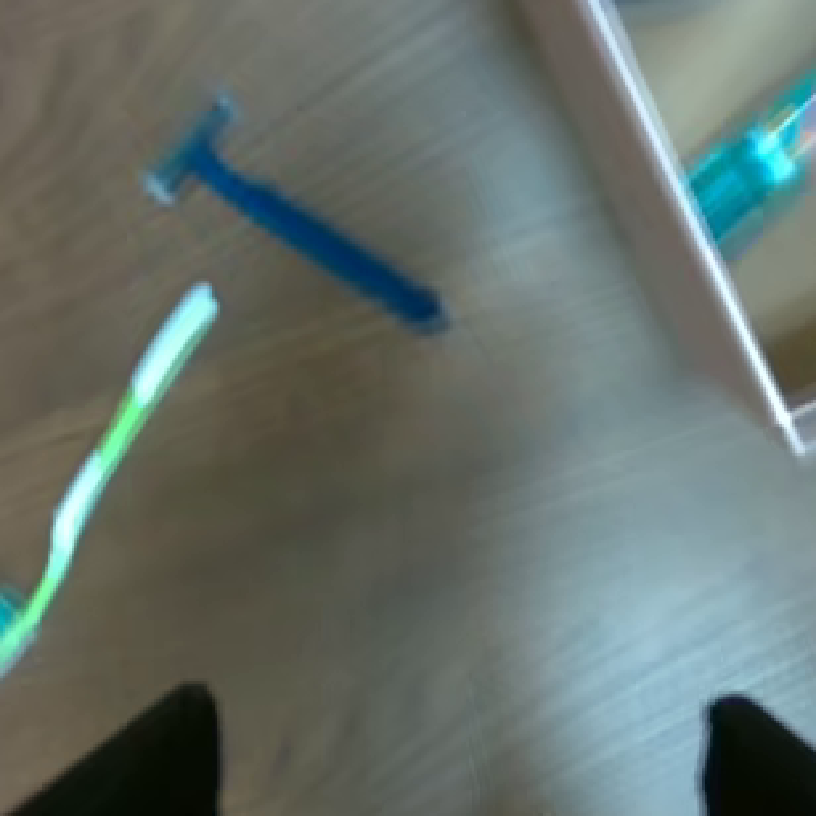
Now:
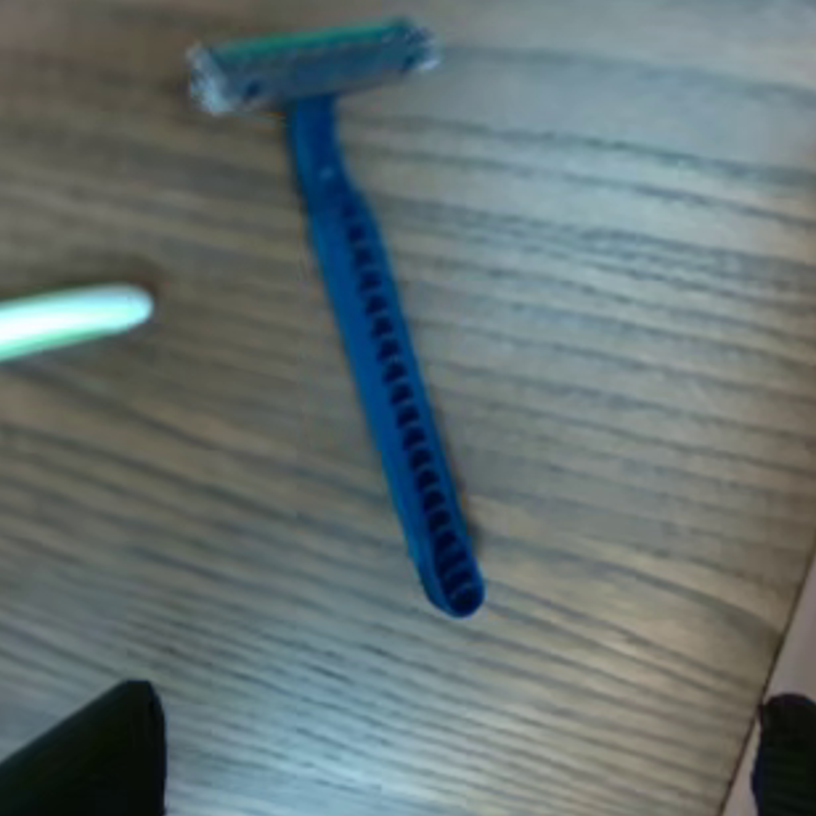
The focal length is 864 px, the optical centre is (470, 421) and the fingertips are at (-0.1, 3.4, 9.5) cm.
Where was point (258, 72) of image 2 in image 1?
[174, 166]
